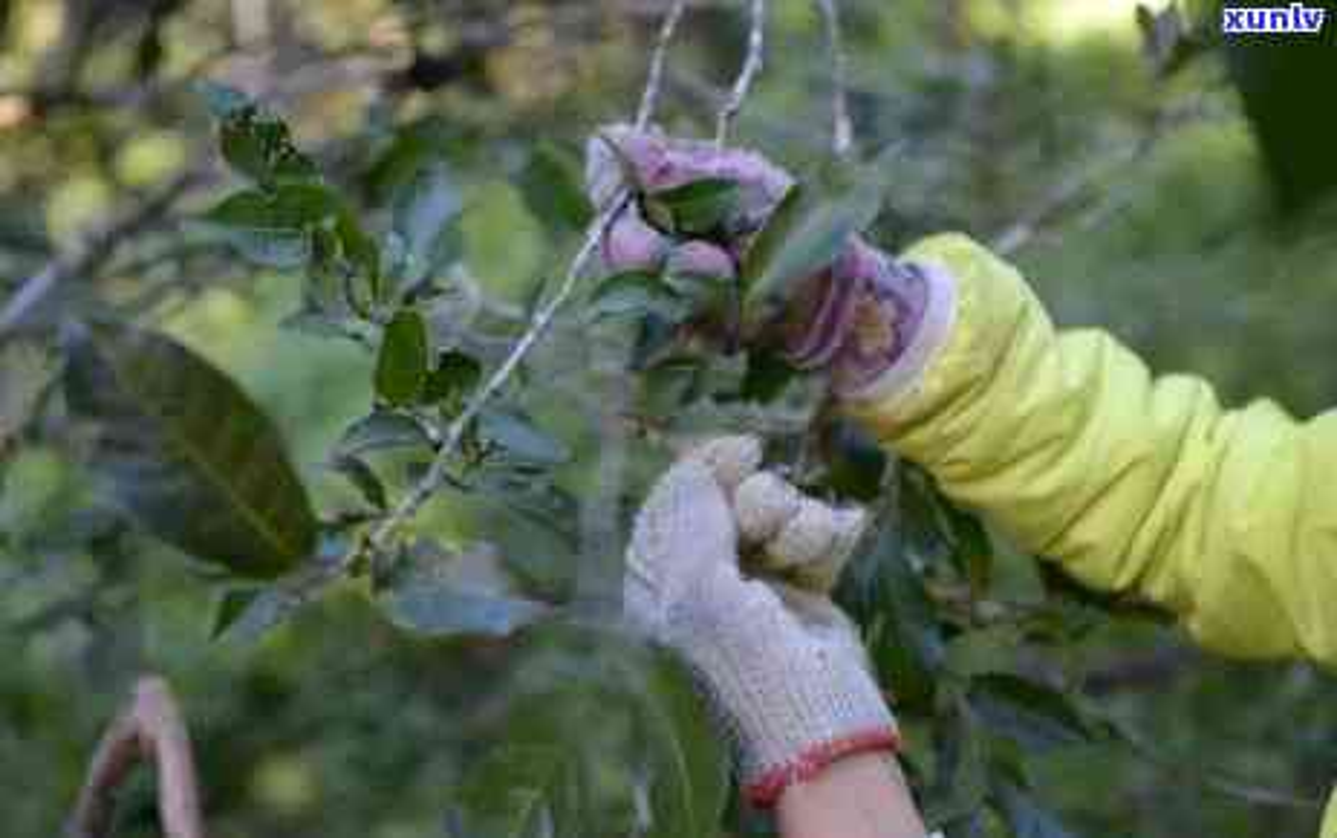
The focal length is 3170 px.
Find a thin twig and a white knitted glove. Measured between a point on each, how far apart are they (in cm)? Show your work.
Thin twig: at (489, 388), depth ≈ 137.0 cm
White knitted glove: at (755, 622), depth ≈ 144.6 cm
Gap in the image plane ≈ 15.8 cm
Depth gap = 144.6 − 137.0 = 7.6 cm
Total distance = √(gap in the image plane² + depth gap²) = √(15.8² + 7.6²) = 17.5 cm
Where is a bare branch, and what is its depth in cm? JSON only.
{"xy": [1090, 180], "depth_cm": 225.1}
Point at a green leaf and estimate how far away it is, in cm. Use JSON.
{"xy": [189, 452], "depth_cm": 136.0}
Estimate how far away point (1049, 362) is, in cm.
164.1
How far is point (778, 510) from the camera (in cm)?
149.2
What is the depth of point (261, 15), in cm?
229.0
